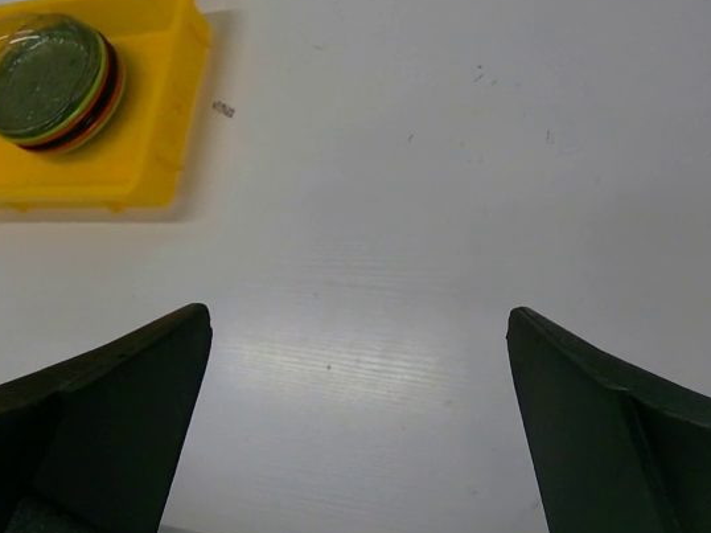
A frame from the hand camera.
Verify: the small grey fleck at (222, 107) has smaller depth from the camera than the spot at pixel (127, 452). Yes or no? No
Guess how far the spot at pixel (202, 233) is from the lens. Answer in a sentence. The distance from the camera to the spot at pixel (202, 233) is 494 millimeters.
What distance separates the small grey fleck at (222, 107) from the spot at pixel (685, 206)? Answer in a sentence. Measured in 3D, the distance from the small grey fleck at (222, 107) to the spot at pixel (685, 206) is 429 millimeters.
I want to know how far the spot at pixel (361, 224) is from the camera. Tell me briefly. The depth of the spot at pixel (361, 224) is 445 millimeters.
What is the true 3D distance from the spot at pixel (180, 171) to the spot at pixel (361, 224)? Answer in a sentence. The spot at pixel (361, 224) lies at a distance from the spot at pixel (180, 171) of about 205 millimeters.
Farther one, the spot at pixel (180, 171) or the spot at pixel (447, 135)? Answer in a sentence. Comparing the spot at pixel (447, 135) and the spot at pixel (180, 171), the more distant object is the spot at pixel (180, 171).
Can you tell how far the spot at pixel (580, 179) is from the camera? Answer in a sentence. The estimated depth of the spot at pixel (580, 179) from the camera is 397 millimeters.
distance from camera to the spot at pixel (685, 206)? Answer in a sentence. From the lens, the spot at pixel (685, 206) is about 367 millimeters away.
